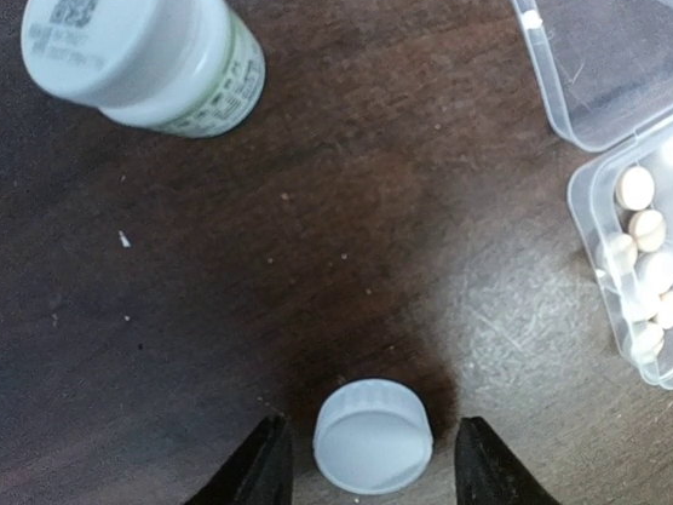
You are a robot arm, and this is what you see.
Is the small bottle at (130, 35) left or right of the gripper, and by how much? Looks like 3.0 centimetres to the left.
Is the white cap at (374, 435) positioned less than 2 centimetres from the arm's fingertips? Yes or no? yes
